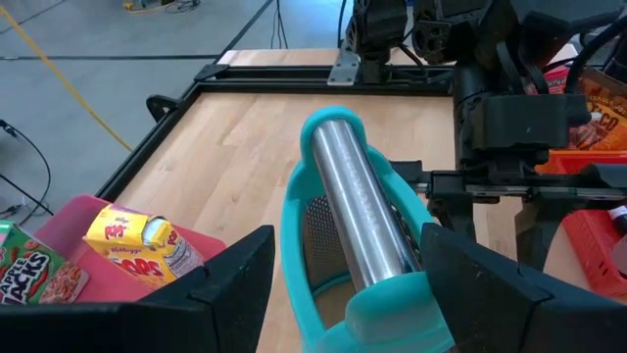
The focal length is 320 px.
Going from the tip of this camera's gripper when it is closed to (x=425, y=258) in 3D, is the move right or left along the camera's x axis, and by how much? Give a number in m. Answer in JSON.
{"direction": "right", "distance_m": 0.025}

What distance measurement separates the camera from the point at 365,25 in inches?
19.34

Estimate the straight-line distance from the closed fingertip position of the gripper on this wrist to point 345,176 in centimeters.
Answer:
3.4

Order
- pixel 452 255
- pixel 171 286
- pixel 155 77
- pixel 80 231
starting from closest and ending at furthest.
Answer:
pixel 171 286, pixel 452 255, pixel 80 231, pixel 155 77

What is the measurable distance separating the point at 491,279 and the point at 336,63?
0.603 metres

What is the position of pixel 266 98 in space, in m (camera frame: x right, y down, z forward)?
(-0.097, -0.159, 0.620)

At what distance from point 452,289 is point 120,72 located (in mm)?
3377

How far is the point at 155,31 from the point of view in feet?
10.792

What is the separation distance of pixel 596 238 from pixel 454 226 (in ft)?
0.599

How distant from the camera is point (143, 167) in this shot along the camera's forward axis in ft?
1.759

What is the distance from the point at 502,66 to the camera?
0.741 ft

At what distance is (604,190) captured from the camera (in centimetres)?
20.6

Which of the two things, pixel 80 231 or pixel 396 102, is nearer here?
pixel 80 231

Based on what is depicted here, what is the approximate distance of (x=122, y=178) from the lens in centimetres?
50.6

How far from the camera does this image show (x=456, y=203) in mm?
226

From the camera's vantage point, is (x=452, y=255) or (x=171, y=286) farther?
(x=452, y=255)

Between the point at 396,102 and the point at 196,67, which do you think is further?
the point at 196,67

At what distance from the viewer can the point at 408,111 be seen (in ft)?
1.742

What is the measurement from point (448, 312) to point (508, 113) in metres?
0.149

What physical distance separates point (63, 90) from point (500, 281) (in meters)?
3.561

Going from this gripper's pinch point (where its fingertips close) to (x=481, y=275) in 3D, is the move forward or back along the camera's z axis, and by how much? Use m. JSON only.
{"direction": "back", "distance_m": 0.037}

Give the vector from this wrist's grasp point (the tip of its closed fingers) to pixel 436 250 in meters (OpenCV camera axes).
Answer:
(0.026, 0.002, -0.015)

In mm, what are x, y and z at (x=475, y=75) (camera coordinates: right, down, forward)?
(129, -84, 255)

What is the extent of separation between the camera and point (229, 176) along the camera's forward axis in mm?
491

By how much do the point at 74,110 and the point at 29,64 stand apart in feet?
4.558

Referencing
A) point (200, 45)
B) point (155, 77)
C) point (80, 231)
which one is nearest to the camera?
point (80, 231)

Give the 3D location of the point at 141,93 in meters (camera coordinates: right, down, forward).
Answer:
(-1.377, -0.680, 2.480)
